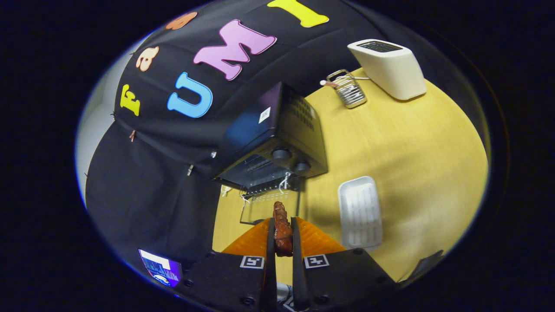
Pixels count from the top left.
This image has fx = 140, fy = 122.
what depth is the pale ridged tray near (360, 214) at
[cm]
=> 24.2
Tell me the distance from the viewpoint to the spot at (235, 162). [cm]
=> 30.0
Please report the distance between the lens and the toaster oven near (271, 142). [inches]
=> 9.5
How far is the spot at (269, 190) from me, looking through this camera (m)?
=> 0.463
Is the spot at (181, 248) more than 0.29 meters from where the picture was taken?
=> yes
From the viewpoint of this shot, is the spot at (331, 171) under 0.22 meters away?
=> no
